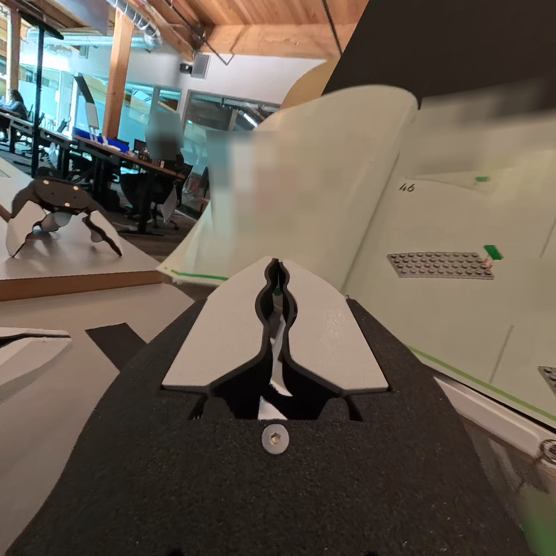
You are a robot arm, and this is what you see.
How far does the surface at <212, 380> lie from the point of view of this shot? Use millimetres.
I'd estimate 64 mm.
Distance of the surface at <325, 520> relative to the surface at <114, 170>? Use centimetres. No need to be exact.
It's about 454 cm.
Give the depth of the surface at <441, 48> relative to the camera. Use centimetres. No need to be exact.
Depth: 18 cm.
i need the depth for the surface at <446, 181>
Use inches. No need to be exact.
The surface at <446, 181> sits about 6 in away.
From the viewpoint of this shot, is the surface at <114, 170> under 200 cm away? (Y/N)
N.
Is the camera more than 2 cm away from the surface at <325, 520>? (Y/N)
Y.
